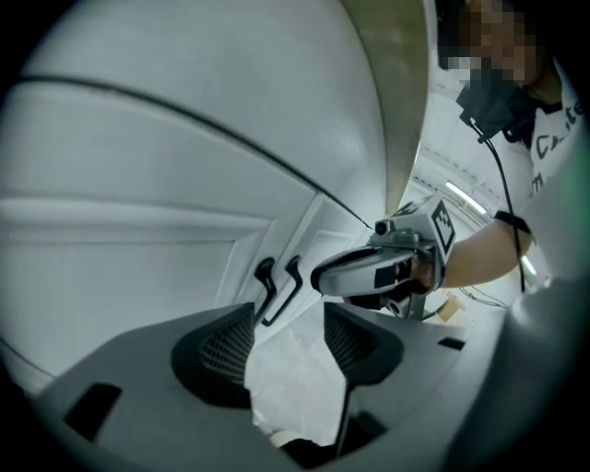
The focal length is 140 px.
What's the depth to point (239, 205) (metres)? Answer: 0.068 metres or so.
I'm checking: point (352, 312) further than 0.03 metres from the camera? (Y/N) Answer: Y.
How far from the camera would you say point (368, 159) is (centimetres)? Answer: Roughly 12.8 centimetres from the viewpoint.
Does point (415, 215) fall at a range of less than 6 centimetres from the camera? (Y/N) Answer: N.
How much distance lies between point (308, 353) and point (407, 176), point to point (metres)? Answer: Around 0.834 metres, point to point.
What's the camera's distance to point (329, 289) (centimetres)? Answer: That's 11.8 centimetres.
